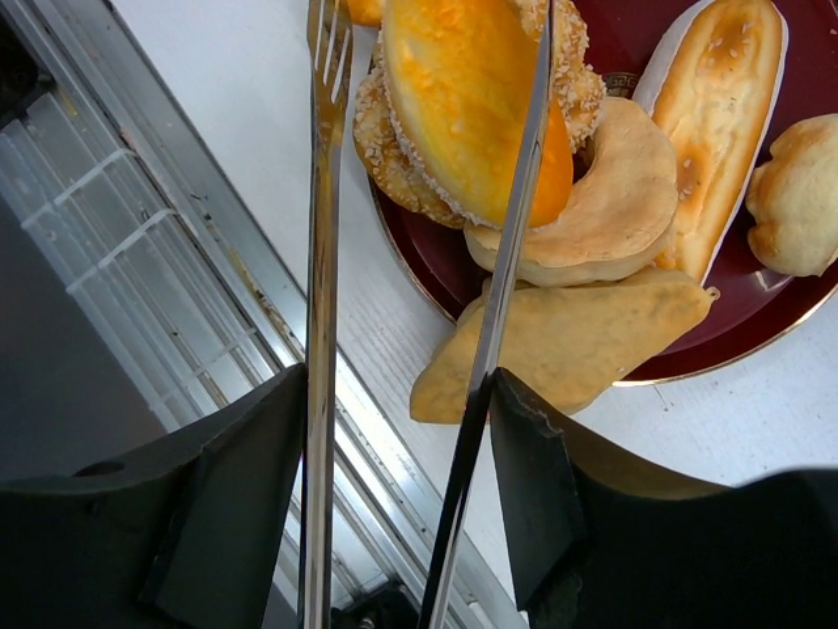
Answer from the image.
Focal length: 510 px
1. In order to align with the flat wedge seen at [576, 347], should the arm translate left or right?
right
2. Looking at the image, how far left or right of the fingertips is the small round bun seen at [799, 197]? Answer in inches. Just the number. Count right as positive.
+7.5
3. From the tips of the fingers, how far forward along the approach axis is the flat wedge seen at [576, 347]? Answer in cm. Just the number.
6.9
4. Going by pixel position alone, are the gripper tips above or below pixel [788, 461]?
above
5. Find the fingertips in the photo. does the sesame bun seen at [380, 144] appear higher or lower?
higher
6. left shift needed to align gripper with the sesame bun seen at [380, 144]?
yes
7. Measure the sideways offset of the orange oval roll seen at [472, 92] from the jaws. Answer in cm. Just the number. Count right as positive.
+2.5
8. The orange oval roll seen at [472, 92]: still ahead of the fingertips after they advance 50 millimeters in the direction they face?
yes
